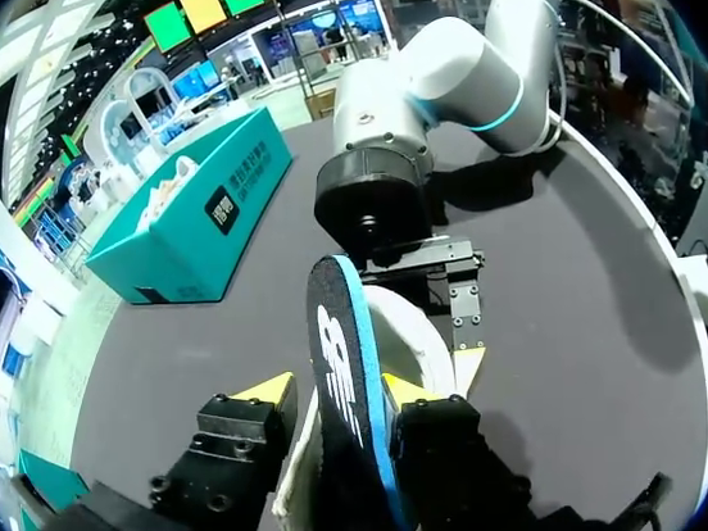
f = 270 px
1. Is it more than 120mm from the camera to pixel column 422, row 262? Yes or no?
yes
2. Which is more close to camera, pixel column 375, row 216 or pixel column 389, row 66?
Depth-wise, of pixel column 375, row 216 and pixel column 389, row 66, the nearer is pixel column 375, row 216.
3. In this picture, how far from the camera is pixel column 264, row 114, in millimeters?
Pixel column 264, row 114 has a depth from the camera of 446mm.
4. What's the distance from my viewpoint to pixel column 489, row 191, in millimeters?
The range from the camera to pixel column 489, row 191 is 322mm.
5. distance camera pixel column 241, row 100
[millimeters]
The z-distance from the camera to pixel column 241, row 100 is 4063mm.
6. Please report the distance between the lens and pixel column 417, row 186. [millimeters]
The image puts pixel column 417, row 186 at a depth of 151mm.
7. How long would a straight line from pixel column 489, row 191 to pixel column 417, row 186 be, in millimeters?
Measured point to point, pixel column 489, row 191 and pixel column 417, row 186 are 229mm apart.
